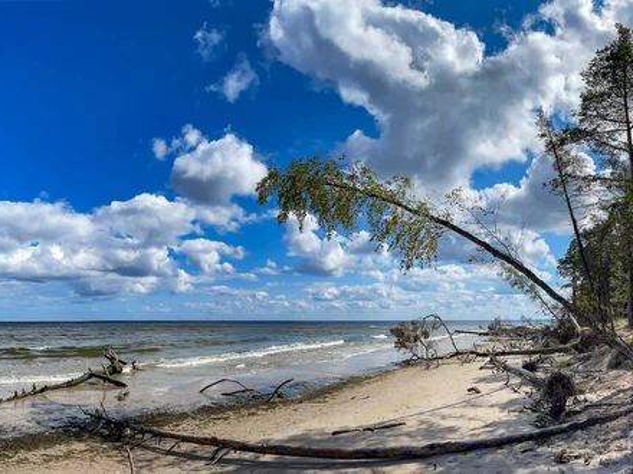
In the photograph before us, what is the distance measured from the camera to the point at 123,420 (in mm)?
14804

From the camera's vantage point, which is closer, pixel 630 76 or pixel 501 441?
pixel 501 441

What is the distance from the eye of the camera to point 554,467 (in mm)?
6987

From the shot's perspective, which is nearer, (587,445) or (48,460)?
(587,445)

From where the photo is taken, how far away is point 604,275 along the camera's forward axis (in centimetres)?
3567

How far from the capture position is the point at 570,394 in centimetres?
960

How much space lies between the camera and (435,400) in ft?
48.3

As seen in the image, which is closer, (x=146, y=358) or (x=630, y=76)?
(x=630, y=76)

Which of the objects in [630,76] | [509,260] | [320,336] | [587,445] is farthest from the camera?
[320,336]

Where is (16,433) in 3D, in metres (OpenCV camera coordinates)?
(-8.41, 5.52, 13.60)

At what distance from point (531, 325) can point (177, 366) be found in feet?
80.1

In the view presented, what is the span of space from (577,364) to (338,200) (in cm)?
1195

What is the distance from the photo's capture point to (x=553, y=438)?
8329 mm

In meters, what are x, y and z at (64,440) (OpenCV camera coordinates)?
(-6.74, 5.45, 12.92)

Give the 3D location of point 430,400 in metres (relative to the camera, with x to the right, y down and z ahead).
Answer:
(3.62, 5.15, 14.84)

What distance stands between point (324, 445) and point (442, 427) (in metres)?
2.73

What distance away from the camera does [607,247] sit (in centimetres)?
2956

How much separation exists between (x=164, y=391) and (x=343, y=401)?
793cm

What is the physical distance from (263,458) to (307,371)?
1771 centimetres

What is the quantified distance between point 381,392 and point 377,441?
28.2ft

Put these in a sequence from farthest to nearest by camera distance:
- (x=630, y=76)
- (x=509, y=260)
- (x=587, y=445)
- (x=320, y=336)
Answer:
1. (x=320, y=336)
2. (x=630, y=76)
3. (x=509, y=260)
4. (x=587, y=445)

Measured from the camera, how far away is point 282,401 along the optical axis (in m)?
18.2

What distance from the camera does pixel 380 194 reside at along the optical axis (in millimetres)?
11306
